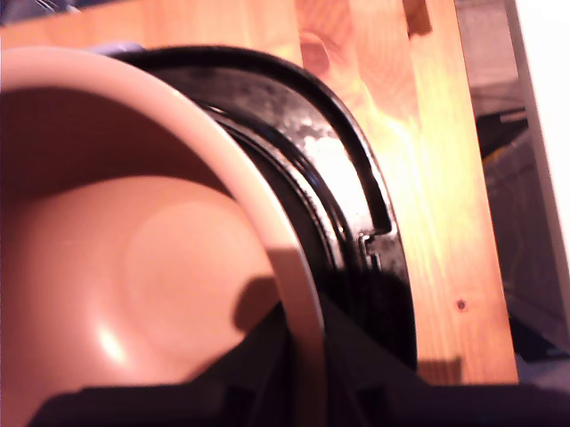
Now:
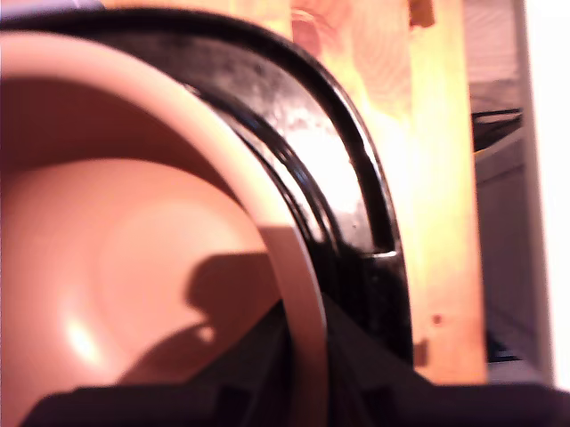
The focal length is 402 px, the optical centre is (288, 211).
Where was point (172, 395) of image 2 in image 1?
on the gripper
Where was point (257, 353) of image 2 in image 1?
on the gripper
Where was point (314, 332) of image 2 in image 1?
moved
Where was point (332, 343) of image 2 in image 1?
on the gripper
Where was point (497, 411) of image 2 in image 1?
on the gripper
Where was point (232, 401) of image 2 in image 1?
on the gripper
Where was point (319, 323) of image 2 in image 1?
on the gripper
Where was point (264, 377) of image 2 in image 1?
on the gripper
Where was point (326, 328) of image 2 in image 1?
on the gripper
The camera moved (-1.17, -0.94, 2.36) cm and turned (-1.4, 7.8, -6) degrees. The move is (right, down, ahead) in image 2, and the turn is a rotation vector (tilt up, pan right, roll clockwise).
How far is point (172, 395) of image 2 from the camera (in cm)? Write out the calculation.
Same point in image 1: it moves with the camera, so can't triangulate
Depth by eye: about 5.8 cm
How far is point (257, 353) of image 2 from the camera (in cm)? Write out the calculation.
Same point in image 1: it moves with the camera, so can't triangulate
Depth by eye: about 9.2 cm
